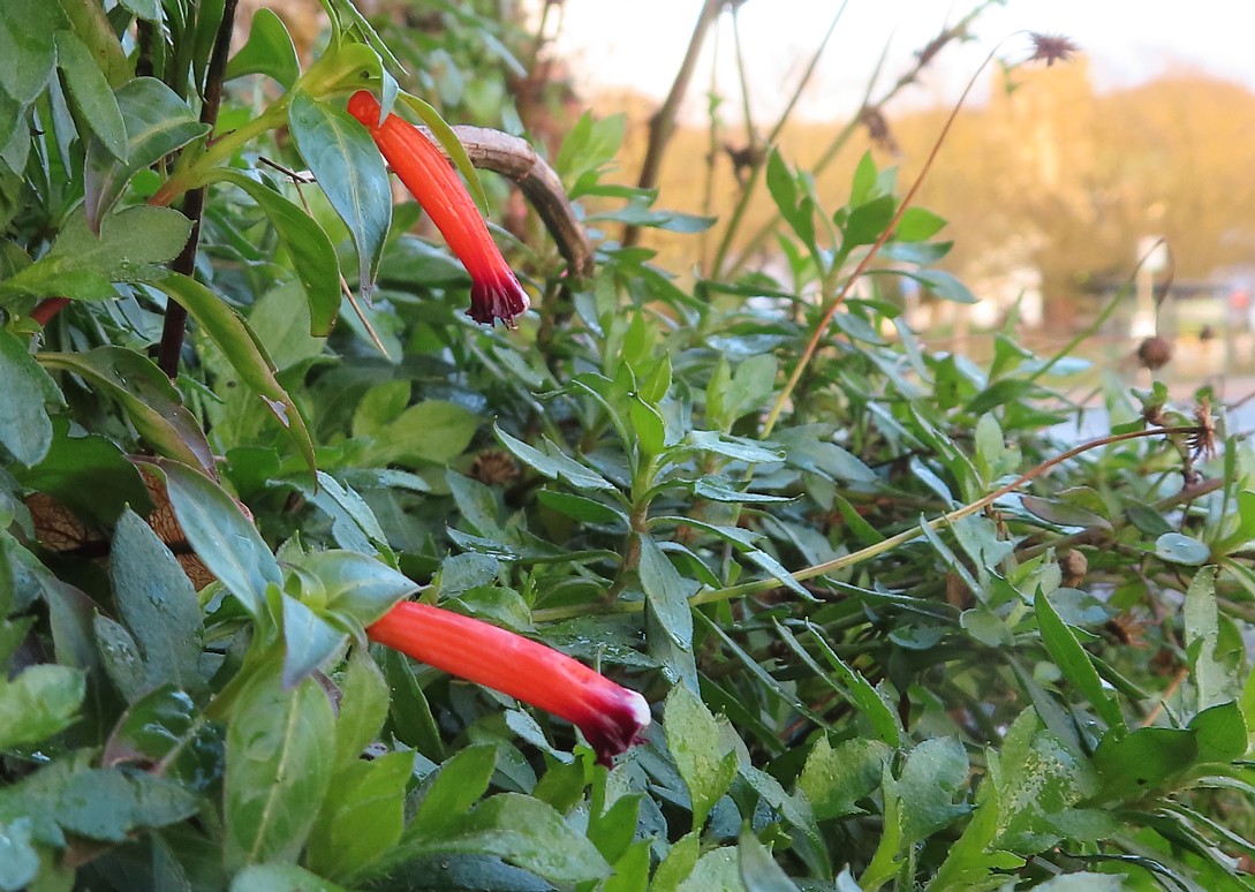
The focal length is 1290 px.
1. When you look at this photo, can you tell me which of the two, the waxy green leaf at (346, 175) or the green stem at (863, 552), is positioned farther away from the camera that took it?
the green stem
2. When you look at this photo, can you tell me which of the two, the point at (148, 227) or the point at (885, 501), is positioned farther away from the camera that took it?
the point at (885, 501)
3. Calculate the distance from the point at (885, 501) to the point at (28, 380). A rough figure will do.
roughly 5 in
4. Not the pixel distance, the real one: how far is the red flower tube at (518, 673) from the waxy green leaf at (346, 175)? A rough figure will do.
roughly 2 in
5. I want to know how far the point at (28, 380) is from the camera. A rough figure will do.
roughly 5 in
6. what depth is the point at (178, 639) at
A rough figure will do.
roughly 4 in
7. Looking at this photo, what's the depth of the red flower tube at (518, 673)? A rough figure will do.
roughly 4 in
